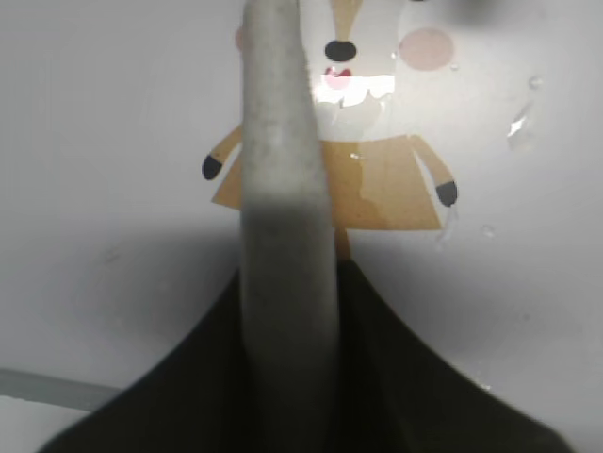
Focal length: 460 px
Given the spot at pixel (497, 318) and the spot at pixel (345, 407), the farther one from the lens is the spot at pixel (497, 318).
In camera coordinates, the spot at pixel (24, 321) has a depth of one hundred forty-four millimetres.
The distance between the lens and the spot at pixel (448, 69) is one hundred sixteen millimetres.
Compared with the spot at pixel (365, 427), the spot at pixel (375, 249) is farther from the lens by forty-four millimetres.
